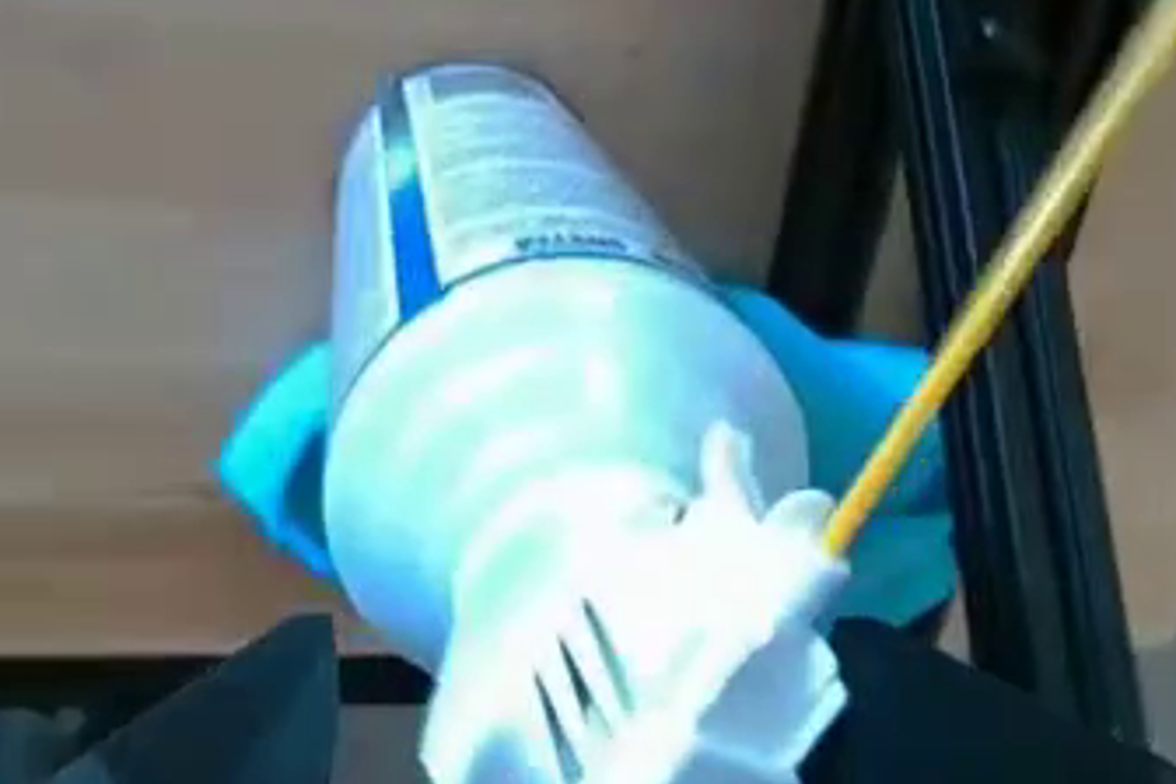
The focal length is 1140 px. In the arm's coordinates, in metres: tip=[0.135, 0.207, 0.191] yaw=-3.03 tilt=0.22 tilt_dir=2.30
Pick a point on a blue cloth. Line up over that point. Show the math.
Blue cloth: at (855, 379)
Spot straight below the gripper: (612, 671)
Offset right in the picture ≈ 0.081 m
Offset up in the picture ≈ -0.034 m (measured in the arm's xy plane; from this camera angle, the point appears above the landing spot)
Picture right, in the arm's axes = (cos(yaw), sin(yaw)) = (cos(-3.03), sin(-3.03)) = (-0.994, -0.111)
Picture up, in the arm's axes = (-sin(yaw), cos(yaw)) = (0.111, -0.994)
Move = offset right * picture right + offset up * picture up = 0.081 * (-0.994, -0.111) + (-0.034) * (0.111, -0.994) = (-0.084, 0.025) m
Goal = tip + move = (0.135, 0.207) + (-0.084, 0.025) = (0.051, 0.232) m
Distance to move = sqrt((-0.084)^2 + 0.025^2) = 0.088 m
Already lined up (within 0.02 m)? 0.088 >= 0.02, so no
